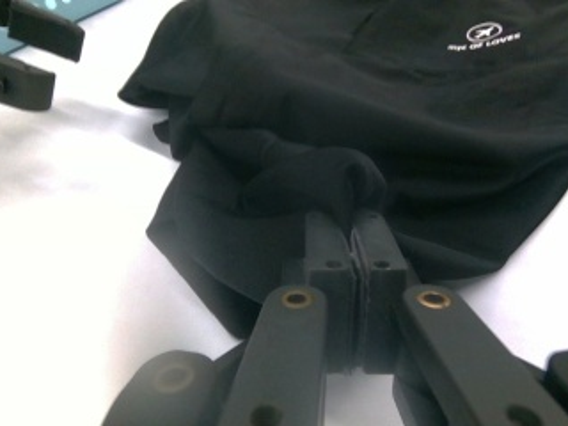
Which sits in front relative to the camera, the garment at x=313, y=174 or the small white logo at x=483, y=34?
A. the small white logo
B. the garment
B
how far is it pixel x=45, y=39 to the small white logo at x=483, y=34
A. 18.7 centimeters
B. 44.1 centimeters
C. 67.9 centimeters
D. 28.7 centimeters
D
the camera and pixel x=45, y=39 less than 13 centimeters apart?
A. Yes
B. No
B
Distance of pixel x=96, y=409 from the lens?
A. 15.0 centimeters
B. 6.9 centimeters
A
